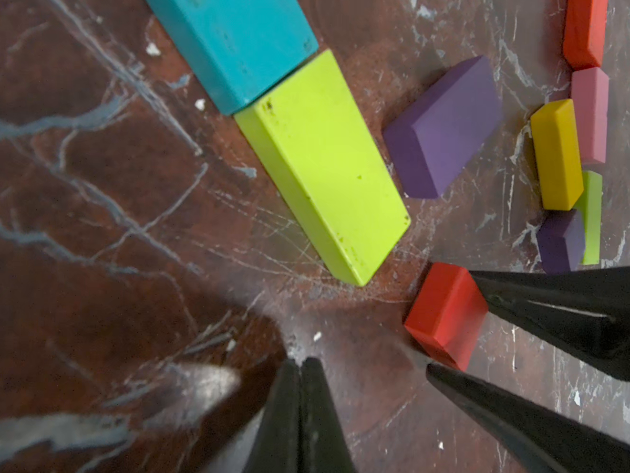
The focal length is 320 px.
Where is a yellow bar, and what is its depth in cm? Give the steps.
Position in the image: (552, 120)
Endpoints: (550, 102), (564, 210)
Size in pixels = sqrt((564 - 550)^2 + (210 - 102)^2) = 109 px
Real size: about 6.3 cm
Distance from the camera = focal length * real size / size in pixels = 320 * 6.3 / 109 = 18.5 cm
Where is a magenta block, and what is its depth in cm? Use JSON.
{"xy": [438, 133], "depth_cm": 11.8}
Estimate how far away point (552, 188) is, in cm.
20.1
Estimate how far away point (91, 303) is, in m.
0.07
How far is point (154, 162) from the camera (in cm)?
7.7
